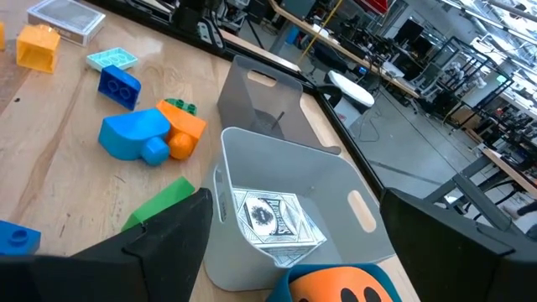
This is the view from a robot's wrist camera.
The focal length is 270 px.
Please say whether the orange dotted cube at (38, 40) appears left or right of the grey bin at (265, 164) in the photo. left
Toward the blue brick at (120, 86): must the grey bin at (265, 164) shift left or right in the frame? left
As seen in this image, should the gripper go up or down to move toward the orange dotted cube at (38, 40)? up
